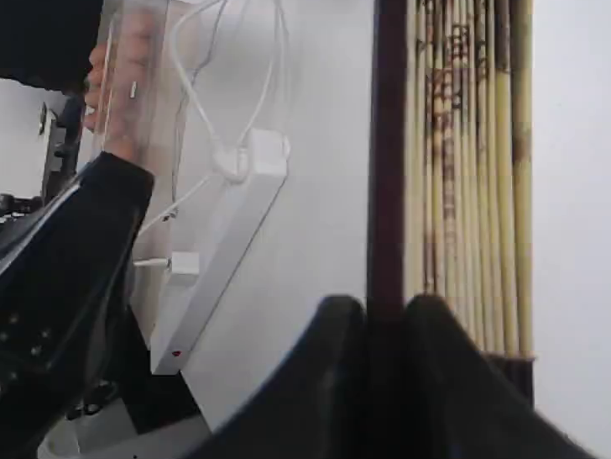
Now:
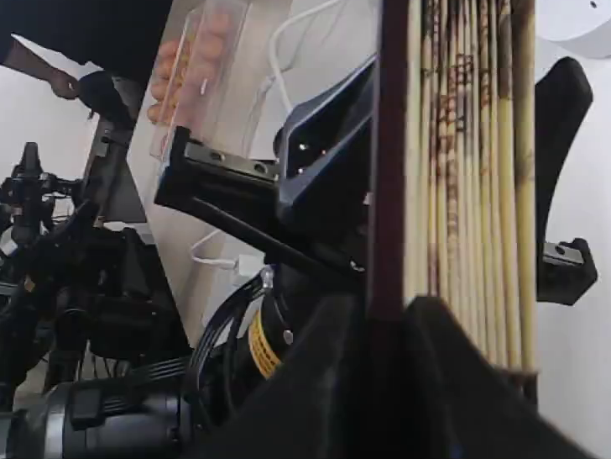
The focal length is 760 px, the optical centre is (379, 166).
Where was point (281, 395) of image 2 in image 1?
on the gripper
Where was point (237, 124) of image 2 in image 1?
[168, 122]
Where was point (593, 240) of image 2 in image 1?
hidden
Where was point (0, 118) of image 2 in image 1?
out of view
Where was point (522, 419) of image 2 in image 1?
on the gripper
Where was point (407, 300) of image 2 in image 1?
on the gripper
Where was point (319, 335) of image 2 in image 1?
on the gripper
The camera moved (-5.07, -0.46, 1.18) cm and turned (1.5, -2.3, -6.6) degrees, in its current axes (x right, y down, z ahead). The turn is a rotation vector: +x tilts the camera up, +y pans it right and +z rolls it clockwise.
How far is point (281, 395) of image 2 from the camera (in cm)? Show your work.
Match in image 1: it moves with the camera, so can't triangulate
Depth ≈ 8.4 cm
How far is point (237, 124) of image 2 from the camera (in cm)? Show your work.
Match in image 1: (168, 122)
Lens distortion: small
Without the rotation = (168, 122) rotated by (-1.5, 2.3, 6.6) degrees = (206, 120)
Shift in x = 206 - 237 = -31 px
Pixels from centre = 206 - 379 = -173 px
Depth = (focal length × move right - pixels from centre × move ahead) / shift = (760 × (-5.07) - (-173) × 1.18) / (-31) = (-3853.2 - (-204.14)) / (-31) = -3649.06 / (-31) = 117.7 cm
